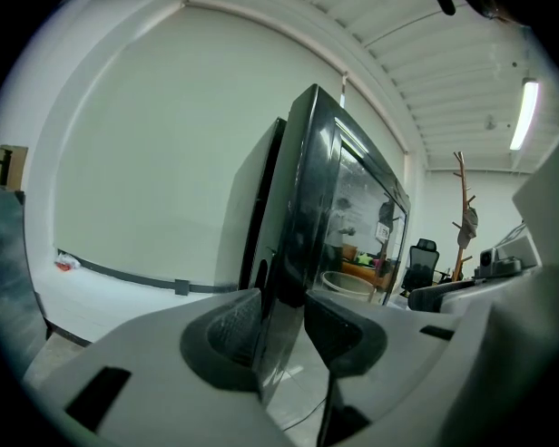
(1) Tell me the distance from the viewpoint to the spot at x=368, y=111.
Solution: 1.169 metres
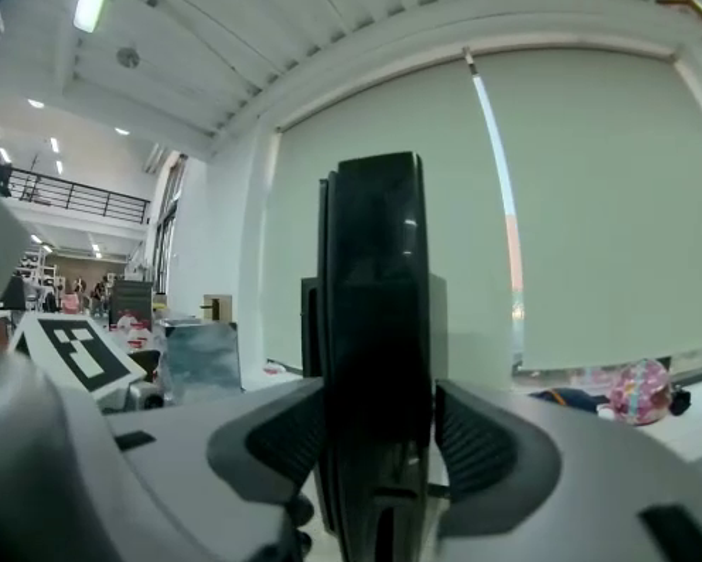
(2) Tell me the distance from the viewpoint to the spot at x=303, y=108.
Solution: 1.579 metres
